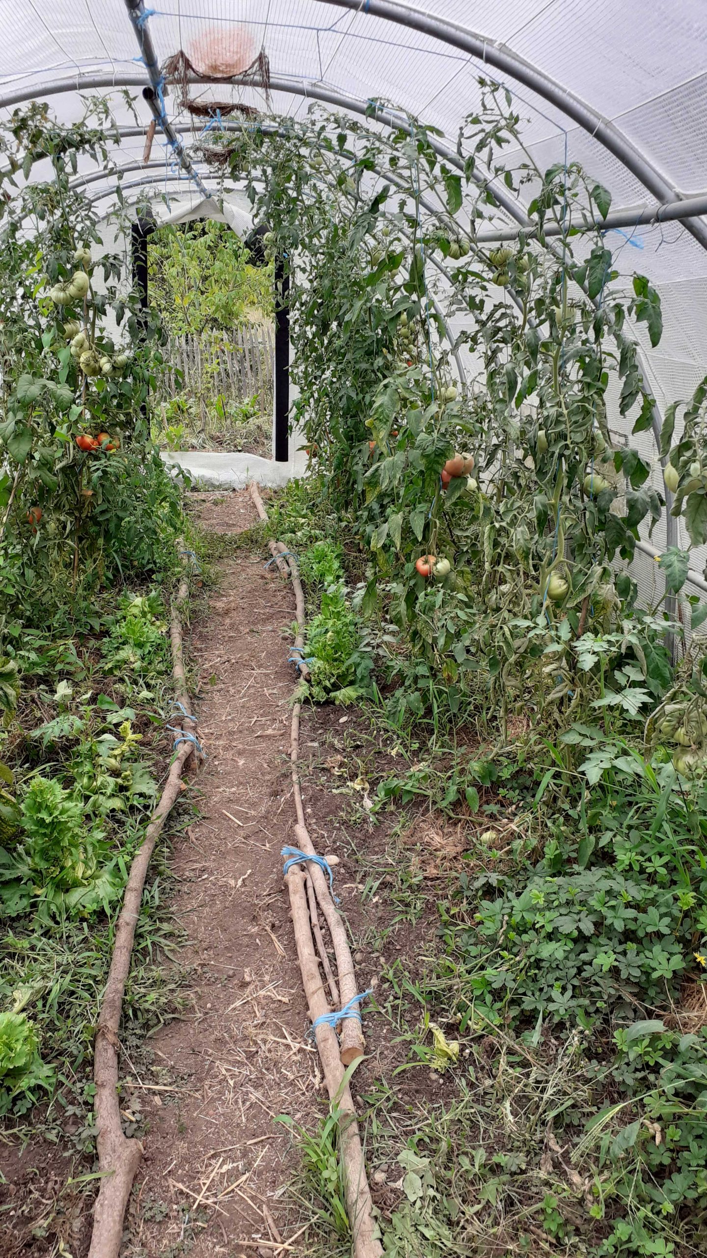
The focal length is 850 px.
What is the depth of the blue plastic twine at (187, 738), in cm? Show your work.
Edges: (174, 741), (202, 749)
True span: about 10.6 cm
Span in the image = sqrt((202 - 174)^2 + (749 - 741)^2) = 29 px
Distance from the camera = focal length * true span / span in the image = 850 * 10.6 / 29 = 310.7 cm
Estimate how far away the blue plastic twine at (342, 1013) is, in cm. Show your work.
Edges: (310, 1028), (369, 994)
True span: about 15.9 cm
Span in the image = sqrt((369 - 310)^2 + (1028 - 994)^2) = 68 px
Distance from the camera = focal length * true span / span in the image = 850 * 15.9 / 68 = 198.8 cm
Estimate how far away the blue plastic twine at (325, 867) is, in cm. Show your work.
Edges: (282, 847), (340, 902)
True span: about 23.4 cm
Span in the image = sqrt((340 - 282)^2 + (902 - 847)^2) = 80 px
Distance from the camera = focal length * true span / span in the image = 850 * 23.4 / 80 = 248.6 cm
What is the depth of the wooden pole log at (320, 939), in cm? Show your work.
Edges: (306, 875), (336, 1004)
True span: about 34.6 cm
Span in the image = sqrt((336 - 306)^2 + (1004 - 875)^2) = 132 px
Distance from the camera = focal length * true span / span in the image = 850 * 34.6 / 132 = 222.8 cm
